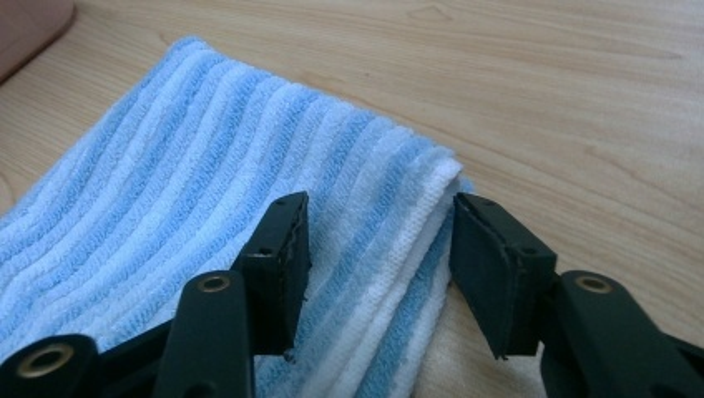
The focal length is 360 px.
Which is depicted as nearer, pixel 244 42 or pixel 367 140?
pixel 367 140

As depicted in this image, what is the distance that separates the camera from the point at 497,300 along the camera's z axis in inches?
2.85

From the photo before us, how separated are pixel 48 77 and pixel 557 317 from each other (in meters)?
0.24

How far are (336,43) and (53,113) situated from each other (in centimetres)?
13.7

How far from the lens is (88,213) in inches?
4.53

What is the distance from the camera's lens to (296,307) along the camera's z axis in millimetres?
76

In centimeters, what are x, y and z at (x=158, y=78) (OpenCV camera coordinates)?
(-6.5, -4.1, 12.2)

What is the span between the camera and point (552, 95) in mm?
139

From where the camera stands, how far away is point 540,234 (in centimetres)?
11.3

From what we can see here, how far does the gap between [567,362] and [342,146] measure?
0.222ft

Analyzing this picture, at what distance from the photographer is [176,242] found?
4.26 inches

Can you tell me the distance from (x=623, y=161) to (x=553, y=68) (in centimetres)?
4.8

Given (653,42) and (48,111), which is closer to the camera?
(653,42)

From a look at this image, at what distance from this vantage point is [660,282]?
0.10 metres

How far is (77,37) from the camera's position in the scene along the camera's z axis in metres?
0.20

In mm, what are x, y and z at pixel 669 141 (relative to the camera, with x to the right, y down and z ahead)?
(109, -19, 123)

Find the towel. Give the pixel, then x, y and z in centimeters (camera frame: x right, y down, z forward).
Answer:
[166,181], at (-5.8, -0.5, 11.4)

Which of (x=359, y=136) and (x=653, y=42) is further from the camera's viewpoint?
(x=653, y=42)
